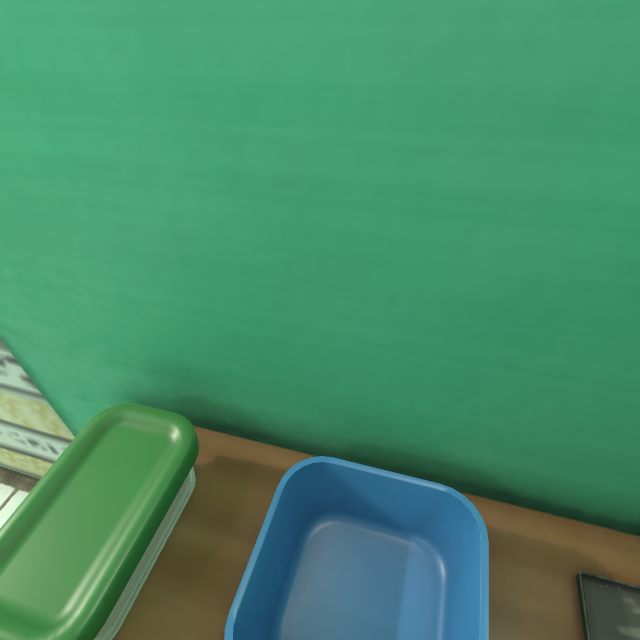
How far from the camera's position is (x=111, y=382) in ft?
1.429

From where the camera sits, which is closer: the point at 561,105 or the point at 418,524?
the point at 561,105

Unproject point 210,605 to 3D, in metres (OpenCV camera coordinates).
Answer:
(-0.079, 0.206, 0.305)

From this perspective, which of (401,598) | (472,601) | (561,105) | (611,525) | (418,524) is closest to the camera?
(561,105)

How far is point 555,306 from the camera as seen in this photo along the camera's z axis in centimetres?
23.2

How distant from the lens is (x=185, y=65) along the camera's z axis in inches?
8.03

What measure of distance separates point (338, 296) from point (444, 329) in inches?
2.74

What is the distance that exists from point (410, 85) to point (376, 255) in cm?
8.9

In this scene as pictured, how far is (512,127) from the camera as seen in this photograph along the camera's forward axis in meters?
0.181

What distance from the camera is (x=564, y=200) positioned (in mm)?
195

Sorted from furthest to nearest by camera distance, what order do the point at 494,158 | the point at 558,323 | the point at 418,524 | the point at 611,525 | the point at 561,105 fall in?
the point at 611,525 → the point at 418,524 → the point at 558,323 → the point at 494,158 → the point at 561,105

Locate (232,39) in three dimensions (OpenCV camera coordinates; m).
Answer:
(-0.039, -0.127, 0.191)

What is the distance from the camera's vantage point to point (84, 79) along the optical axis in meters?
0.224

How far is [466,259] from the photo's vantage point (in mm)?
229

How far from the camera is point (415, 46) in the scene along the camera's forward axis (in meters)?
0.173

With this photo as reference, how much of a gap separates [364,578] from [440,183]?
0.280 metres

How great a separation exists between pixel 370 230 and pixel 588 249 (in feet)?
0.354

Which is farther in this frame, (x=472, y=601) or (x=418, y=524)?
(x=418, y=524)

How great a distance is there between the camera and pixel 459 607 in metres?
0.274

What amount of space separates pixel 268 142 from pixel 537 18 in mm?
125

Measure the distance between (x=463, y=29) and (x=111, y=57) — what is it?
168mm

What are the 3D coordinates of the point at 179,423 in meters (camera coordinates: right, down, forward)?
(-0.114, 0.084, 0.343)
